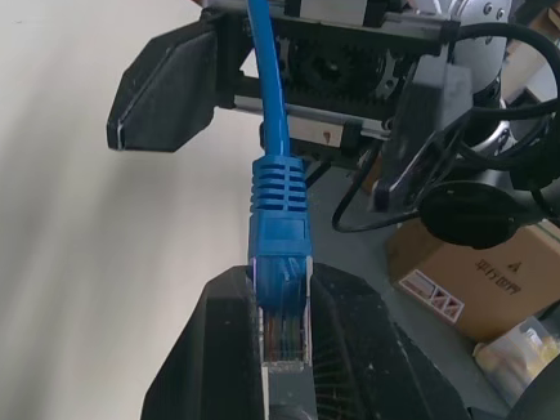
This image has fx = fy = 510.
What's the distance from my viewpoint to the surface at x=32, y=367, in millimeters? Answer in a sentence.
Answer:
The surface at x=32, y=367 has a depth from the camera of 182 millimeters.
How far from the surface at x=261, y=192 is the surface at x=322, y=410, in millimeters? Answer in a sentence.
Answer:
Taking depth into account, the surface at x=322, y=410 and the surface at x=261, y=192 are 43 millimeters apart.
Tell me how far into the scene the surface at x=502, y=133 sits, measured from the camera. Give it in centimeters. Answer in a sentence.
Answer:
The distance from the camera to the surface at x=502, y=133 is 29.4 centimeters.
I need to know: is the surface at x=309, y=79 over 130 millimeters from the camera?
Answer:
Yes
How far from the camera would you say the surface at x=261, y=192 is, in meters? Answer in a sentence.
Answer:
Looking through the camera, the surface at x=261, y=192 is about 0.101 meters away.
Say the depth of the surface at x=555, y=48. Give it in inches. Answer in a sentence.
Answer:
The camera sees the surface at x=555, y=48 at a depth of 7.6 inches.
